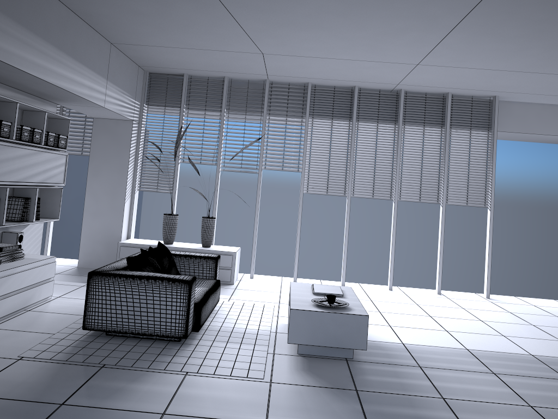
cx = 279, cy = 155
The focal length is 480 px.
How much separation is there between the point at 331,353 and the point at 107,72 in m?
4.30

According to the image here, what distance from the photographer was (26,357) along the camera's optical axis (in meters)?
3.49

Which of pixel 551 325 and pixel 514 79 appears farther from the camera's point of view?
pixel 514 79

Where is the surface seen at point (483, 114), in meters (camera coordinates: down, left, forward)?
(-0.64, -3.18, 7.48)

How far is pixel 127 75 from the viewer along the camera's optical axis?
6.82 meters

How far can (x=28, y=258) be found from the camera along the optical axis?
497 cm

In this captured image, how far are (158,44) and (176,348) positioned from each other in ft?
12.2

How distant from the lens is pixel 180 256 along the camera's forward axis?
17.8 ft

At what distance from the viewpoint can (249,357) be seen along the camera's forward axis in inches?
152

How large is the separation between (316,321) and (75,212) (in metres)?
13.3

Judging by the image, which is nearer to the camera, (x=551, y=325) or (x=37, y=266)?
(x=37, y=266)

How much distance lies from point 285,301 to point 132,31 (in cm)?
371

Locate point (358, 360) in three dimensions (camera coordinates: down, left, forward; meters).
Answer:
(1.70, -0.66, 3.99)

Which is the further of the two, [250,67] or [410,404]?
[250,67]

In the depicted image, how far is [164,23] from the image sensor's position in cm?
521

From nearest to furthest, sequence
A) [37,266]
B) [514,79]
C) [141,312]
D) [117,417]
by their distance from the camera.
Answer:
[117,417] → [141,312] → [37,266] → [514,79]

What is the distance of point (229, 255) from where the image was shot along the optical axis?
22.0ft

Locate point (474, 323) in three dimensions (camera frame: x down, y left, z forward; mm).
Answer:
(1937, -2265, 5569)

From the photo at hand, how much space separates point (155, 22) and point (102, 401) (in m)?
3.74

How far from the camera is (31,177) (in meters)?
5.08

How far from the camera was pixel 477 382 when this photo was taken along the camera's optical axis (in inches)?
146

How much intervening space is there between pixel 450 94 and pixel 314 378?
520cm

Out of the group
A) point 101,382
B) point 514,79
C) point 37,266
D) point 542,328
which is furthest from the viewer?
point 514,79
